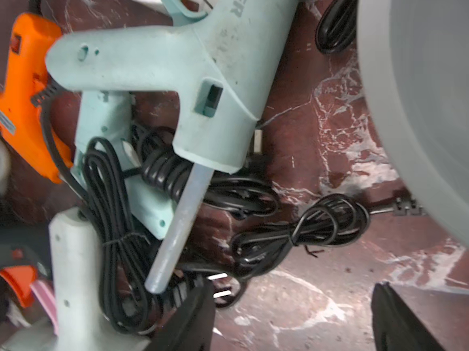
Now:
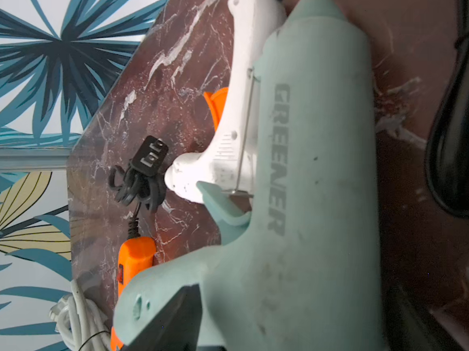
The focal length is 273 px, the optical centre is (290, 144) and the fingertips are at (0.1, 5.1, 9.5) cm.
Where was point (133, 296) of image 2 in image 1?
[77, 43]
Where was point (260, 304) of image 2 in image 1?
[215, 48]
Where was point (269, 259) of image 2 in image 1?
[227, 27]
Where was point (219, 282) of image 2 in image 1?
[179, 41]
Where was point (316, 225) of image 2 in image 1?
[259, 20]
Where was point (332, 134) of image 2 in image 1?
out of view
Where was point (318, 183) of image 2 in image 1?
out of view
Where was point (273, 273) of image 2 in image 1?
[228, 35]
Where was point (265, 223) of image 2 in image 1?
[229, 8]
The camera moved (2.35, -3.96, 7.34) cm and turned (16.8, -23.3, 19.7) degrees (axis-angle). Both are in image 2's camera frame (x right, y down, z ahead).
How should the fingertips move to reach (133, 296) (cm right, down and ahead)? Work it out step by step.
In image 1: (77, 43)
Lens distortion: small, but non-square pixels can throw off triangulation
Depth by eye ≈ 14.0 cm
Right of the camera ≈ -8.0 cm
Down from the camera ≈ 7.3 cm
From the fingertips = (right, down, depth) - fingertips = (-8.0, 7.3, 14.0) - (0.1, 5.1, 9.5) = (-8.1, 2.2, 4.5) cm
Would closing now pinch that exact spot? no
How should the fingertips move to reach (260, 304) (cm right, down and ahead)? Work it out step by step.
In image 1: (215, 48)
Lens distortion: small, but non-square pixels can throw off triangulation
Depth by eye ≈ 7.6 cm
Right of the camera ≈ -0.9 cm
Down from the camera ≈ 4.2 cm
From the fingertips = (right, down, depth) - fingertips = (-0.9, 4.2, 7.6) - (0.1, 5.1, 9.5) = (-1.0, -0.9, -1.9) cm
Would closing now pinch that exact spot? maybe
